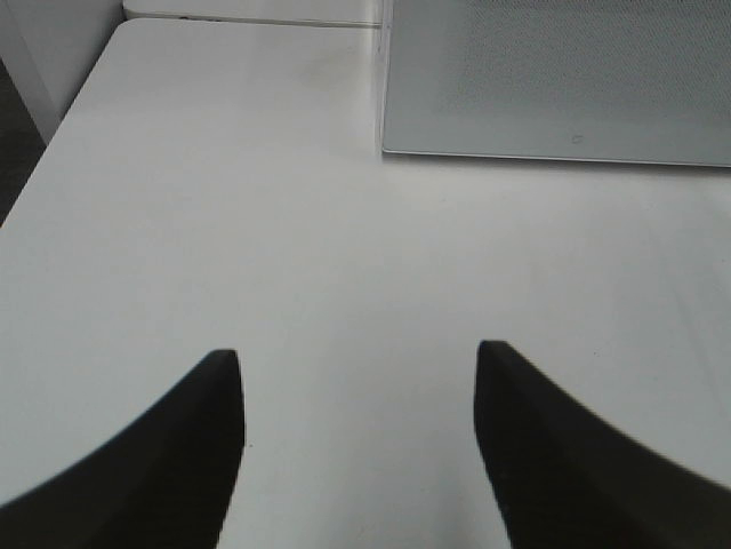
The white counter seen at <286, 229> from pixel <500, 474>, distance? 39.2 centimetres
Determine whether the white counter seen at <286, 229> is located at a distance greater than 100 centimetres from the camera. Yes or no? no
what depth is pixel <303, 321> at 42.1 centimetres
